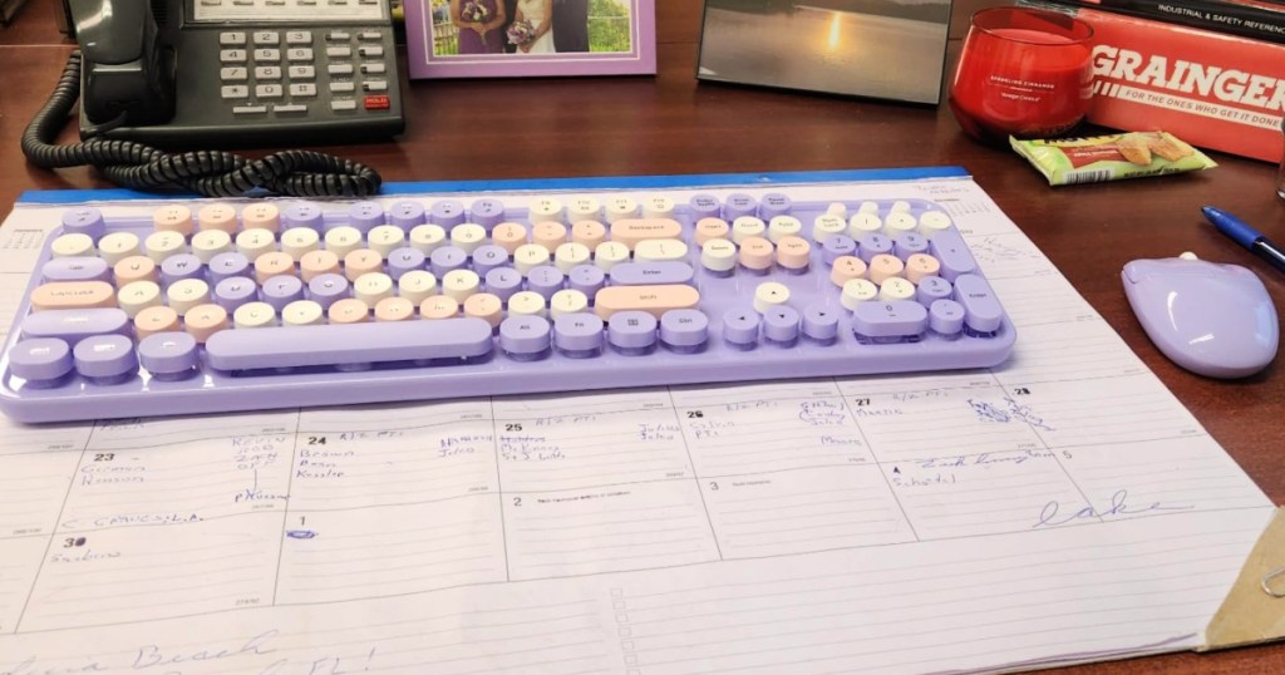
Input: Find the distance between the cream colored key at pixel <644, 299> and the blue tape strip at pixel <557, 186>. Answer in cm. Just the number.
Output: 15.1
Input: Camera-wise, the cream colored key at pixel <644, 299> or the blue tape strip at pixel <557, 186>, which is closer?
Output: cream colored key
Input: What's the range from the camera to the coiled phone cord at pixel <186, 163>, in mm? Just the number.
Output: 730
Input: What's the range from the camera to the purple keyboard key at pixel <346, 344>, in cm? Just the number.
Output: 60.5
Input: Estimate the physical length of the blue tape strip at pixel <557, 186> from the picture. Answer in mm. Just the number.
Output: 505
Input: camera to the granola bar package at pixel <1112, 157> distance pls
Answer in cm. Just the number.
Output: 80.5
